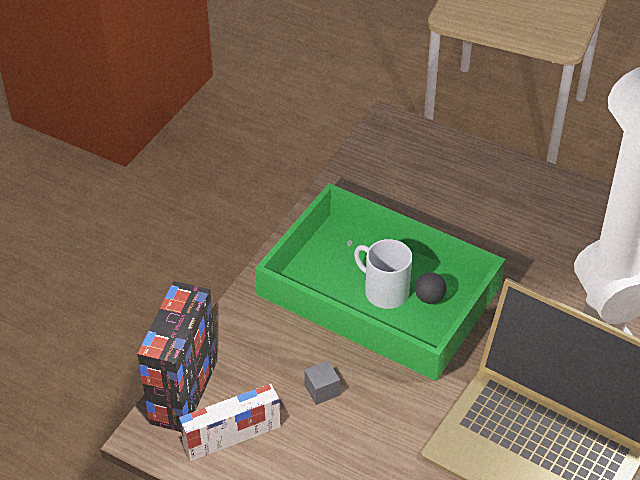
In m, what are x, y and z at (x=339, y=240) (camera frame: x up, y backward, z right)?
(-0.001, -2.409, 0.038)

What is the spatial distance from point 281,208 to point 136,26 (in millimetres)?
655

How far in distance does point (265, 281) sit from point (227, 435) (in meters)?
0.33

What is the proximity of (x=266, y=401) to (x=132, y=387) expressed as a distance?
3.822ft

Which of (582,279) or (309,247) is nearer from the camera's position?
(582,279)

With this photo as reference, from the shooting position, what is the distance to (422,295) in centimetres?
226.8

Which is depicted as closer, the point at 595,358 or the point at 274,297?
the point at 595,358

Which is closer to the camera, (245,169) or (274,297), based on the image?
(274,297)

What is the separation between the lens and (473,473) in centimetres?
204.3

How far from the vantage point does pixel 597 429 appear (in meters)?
2.10

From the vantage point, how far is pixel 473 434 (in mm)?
2095

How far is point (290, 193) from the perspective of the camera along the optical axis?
3.62 metres

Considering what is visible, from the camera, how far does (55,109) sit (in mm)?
3672

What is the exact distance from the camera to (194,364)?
6.802ft

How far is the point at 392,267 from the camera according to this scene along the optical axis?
7.633 ft

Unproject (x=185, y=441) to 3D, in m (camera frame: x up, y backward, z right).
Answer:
(-0.333, -2.051, -0.223)

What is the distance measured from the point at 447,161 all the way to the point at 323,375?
2.089 feet
